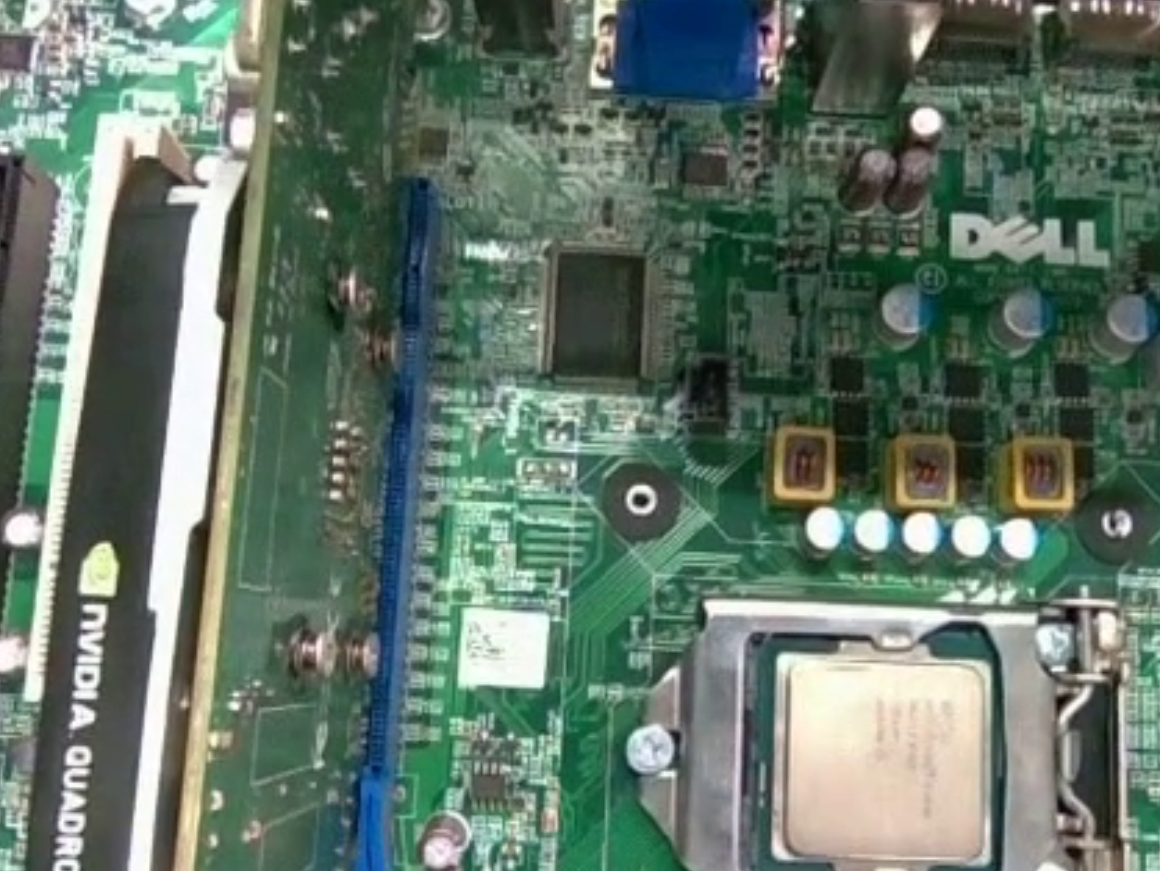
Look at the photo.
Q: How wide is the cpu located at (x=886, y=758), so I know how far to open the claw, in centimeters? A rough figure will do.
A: 3cm
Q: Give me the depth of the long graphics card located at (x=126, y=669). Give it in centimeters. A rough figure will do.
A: 10cm
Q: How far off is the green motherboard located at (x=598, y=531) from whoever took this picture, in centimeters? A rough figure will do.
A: 17cm
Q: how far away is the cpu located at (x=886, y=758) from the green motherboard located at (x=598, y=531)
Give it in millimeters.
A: 55mm
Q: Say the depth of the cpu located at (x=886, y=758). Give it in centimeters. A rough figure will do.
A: 16cm
